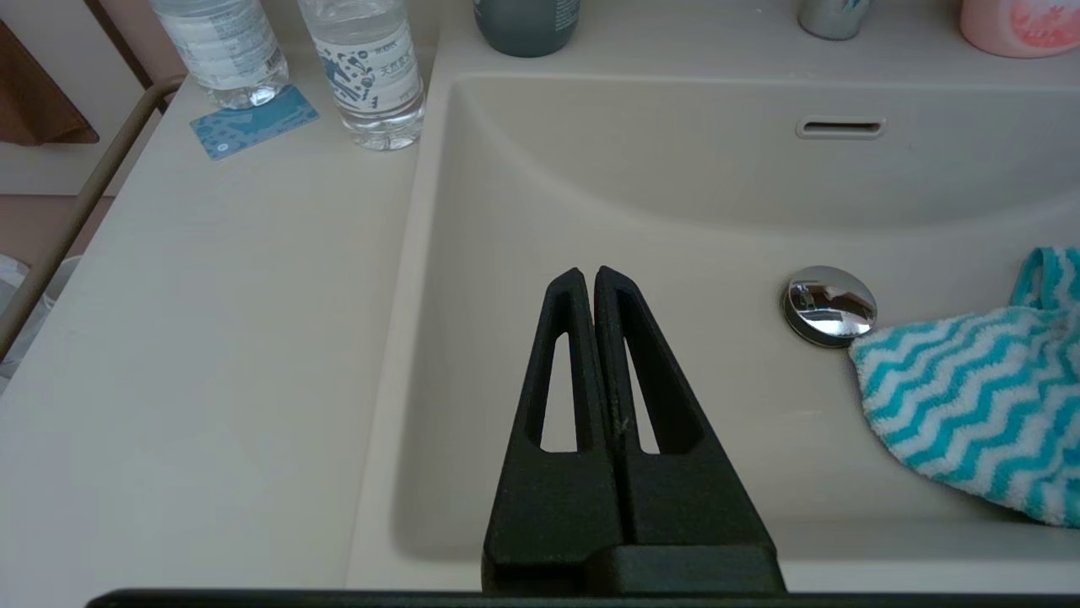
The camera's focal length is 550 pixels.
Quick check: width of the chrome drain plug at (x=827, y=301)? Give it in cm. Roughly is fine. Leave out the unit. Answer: 7
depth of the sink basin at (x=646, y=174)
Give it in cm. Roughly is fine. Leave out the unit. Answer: 44
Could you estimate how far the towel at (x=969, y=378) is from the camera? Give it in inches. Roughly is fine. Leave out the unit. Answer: 15
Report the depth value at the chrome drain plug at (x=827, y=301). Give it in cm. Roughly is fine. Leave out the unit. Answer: 42
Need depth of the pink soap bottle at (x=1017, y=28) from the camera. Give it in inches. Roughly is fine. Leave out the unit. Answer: 15
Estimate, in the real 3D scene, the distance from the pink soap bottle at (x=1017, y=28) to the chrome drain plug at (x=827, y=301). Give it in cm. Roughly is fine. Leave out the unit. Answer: 23
